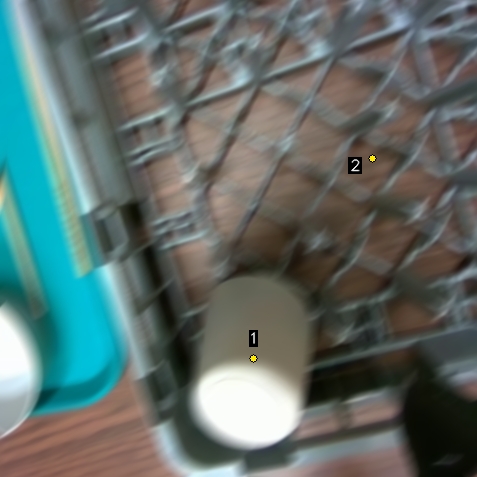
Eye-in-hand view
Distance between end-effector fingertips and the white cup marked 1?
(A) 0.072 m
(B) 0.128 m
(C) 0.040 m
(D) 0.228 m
B
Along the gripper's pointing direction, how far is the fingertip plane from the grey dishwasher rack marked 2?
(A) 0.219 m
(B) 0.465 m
A
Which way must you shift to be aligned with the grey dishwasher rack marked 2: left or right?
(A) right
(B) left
A
